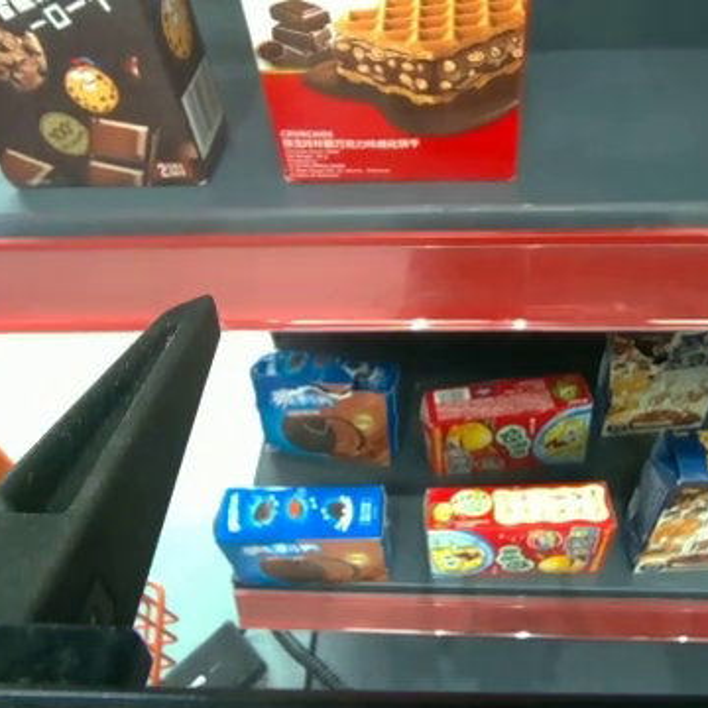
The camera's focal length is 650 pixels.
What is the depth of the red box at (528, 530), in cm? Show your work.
Physical size ≈ 14.5 cm
Endpoints: (428, 534), (614, 527)
Apparent size = √((614 - 428)² + (534 - 527)²) = 186 px
Distance from the camera = focal length · physical size / apparent size = 650 · 14.5 / 186 = 50.7 cm
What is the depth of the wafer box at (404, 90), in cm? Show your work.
Physical size ≈ 9.3 cm
Endpoints: (266, 90), (520, 90)
Apparent size = 520 - 266 = 254 px
Distance from the camera = focal length · physical size / apparent size = 650 · 9.3 / 254 = 23.8 cm
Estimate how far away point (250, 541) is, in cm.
50.7
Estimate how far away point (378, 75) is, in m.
0.231
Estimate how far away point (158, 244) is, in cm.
25.2
